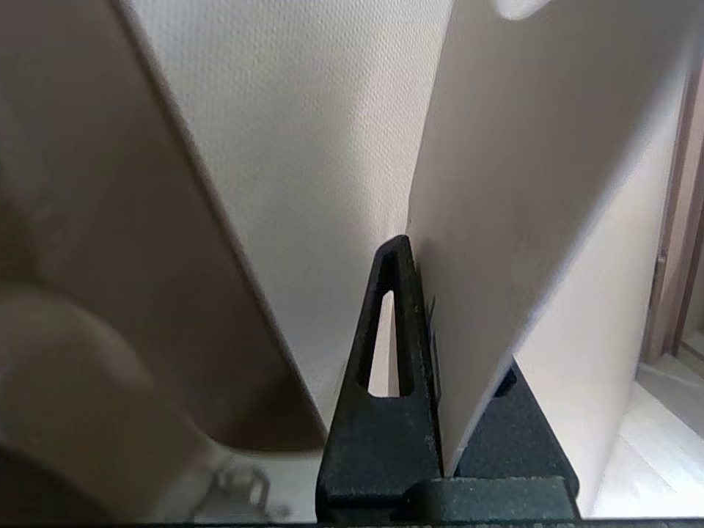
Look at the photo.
### What is the depth value of point (676, 151) (meters)?
0.759 meters

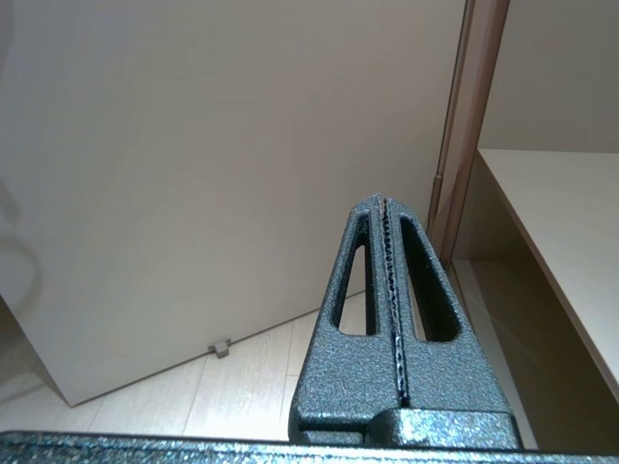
### What is the depth value of point (356, 133) (meters)?
0.845 meters

